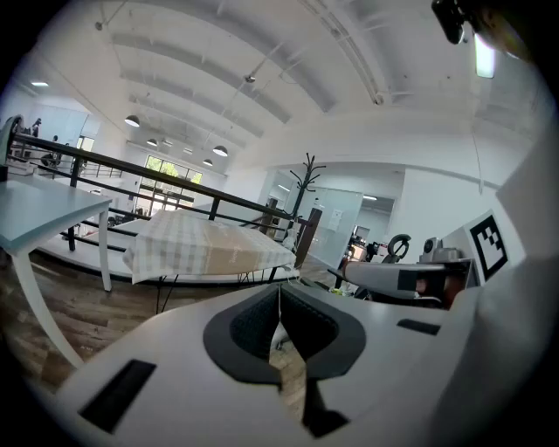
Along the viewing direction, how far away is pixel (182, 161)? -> roughly 4.98 meters
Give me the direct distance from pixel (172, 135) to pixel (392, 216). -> roughly 8.33 meters
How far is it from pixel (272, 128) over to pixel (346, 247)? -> roughly 4.43 meters
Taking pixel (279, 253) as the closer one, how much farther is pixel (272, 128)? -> roughly 2.95 meters
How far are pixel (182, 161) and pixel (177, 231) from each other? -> roughly 6.41 meters
